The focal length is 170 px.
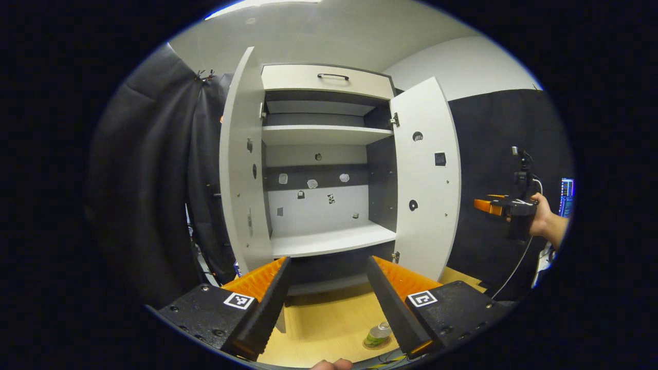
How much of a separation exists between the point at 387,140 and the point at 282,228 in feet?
2.17

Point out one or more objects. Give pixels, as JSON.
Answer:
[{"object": "coaster", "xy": [378, 347]}]

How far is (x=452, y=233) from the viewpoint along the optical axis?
1.100 ft

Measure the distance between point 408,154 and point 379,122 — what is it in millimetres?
257

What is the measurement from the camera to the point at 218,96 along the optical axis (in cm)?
63.2

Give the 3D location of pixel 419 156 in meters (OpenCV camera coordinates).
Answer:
(0.287, -0.110, 0.452)

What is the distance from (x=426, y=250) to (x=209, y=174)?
3.277ft

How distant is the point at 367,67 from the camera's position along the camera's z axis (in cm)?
156.6

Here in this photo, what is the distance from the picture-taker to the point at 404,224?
0.54m

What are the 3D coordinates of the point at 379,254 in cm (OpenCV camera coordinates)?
(25.0, 37.0, 71.6)

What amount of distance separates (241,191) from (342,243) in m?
0.44

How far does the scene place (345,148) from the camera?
2.643ft

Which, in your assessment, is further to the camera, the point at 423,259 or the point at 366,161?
the point at 366,161

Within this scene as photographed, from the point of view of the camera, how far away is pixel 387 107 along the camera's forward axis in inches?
22.52

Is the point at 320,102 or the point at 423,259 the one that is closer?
the point at 423,259

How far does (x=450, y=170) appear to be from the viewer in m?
0.34

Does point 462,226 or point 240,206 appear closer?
point 240,206

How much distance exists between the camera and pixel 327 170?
79.0 cm
